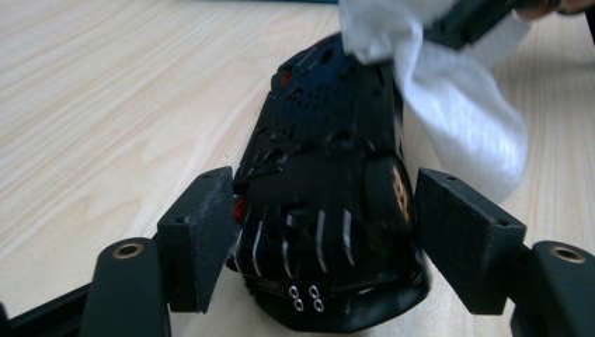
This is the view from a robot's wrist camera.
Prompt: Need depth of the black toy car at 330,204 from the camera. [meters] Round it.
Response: Maybe 0.08 meters.

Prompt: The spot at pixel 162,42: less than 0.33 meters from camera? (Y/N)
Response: Y

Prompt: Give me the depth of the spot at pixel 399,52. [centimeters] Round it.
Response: Looks like 12 centimeters.

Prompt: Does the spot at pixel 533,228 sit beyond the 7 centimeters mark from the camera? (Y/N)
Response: Y

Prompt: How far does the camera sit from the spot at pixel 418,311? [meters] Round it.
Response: Approximately 0.12 meters.

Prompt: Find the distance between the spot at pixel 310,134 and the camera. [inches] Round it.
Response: 4 inches.

